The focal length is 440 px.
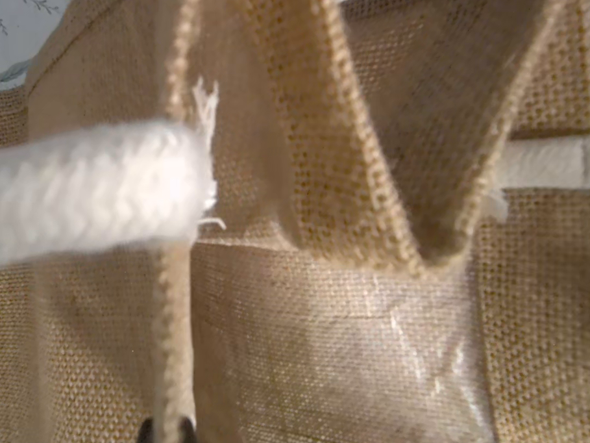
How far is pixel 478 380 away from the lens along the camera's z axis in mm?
165

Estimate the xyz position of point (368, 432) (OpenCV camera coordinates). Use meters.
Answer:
(0.024, 0.073, 0.183)

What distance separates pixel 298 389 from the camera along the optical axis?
19.1 centimetres

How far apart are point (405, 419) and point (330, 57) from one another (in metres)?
0.14

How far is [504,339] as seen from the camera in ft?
0.53

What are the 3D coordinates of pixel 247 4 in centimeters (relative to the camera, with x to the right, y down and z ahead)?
(-0.8, -3.4, 7.2)

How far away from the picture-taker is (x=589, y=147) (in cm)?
13.0

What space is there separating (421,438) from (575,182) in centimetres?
9.4

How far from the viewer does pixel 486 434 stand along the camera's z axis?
6.54 inches

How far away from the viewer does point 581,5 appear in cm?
12.3

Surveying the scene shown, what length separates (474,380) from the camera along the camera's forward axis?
166 mm

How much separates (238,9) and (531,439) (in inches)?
5.82

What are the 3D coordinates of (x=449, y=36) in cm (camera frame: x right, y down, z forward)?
(3.4, -4.2, 11.7)

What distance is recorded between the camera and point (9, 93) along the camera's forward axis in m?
0.20

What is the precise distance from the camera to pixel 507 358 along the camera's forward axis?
0.16 m
